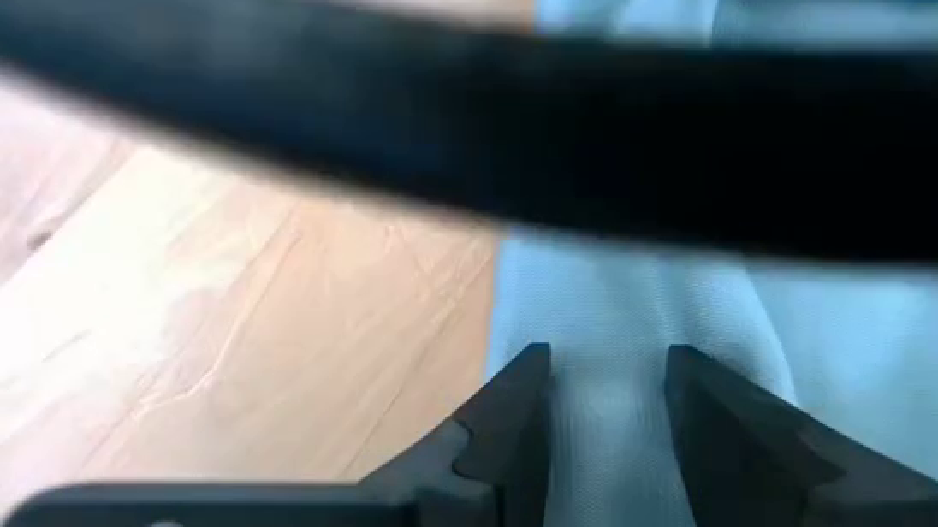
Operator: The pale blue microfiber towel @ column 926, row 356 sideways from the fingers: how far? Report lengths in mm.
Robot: right by 71 millimeters
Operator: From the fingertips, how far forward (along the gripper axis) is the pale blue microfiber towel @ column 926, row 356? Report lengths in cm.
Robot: about 1.0 centimeters
